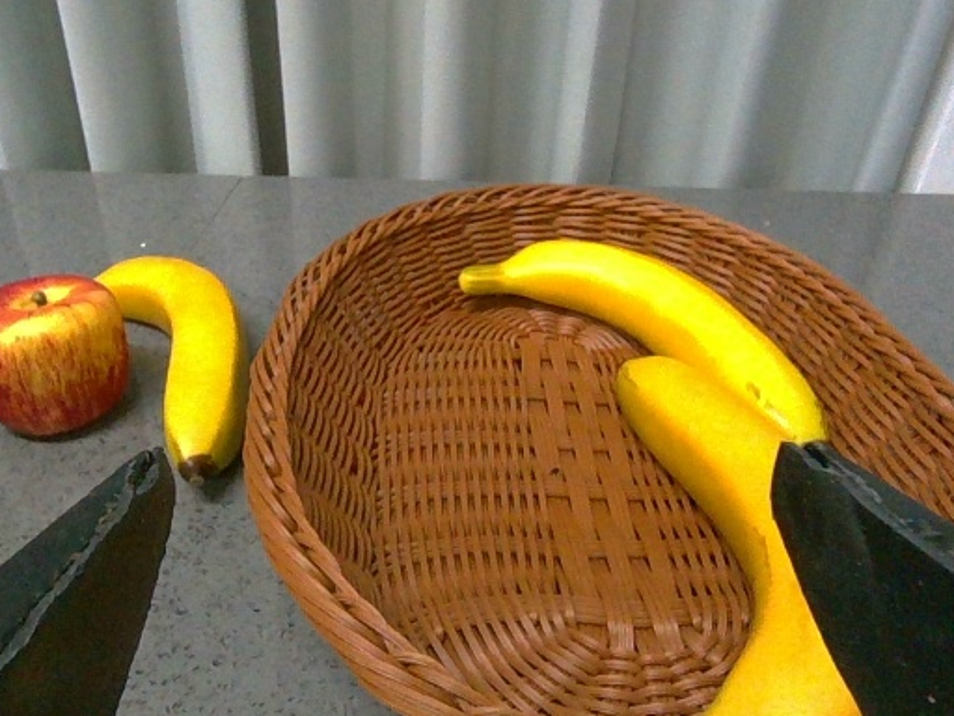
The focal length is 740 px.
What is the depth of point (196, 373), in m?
0.325
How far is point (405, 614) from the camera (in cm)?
25.3
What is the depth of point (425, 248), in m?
0.407
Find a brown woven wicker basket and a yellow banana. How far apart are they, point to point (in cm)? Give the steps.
Brown woven wicker basket: pixel (470, 523), depth: about 28.8 cm
Yellow banana: pixel (632, 289), depth: about 37.3 cm
Gap in the image plane: about 12.9 cm
Depth gap = 37.3 - 28.8 = 8.5 cm
Total distance = sqrt(gap in the image plane^2 + depth gap^2) = sqrt(12.9^2 + 8.5^2) = 15.4 cm
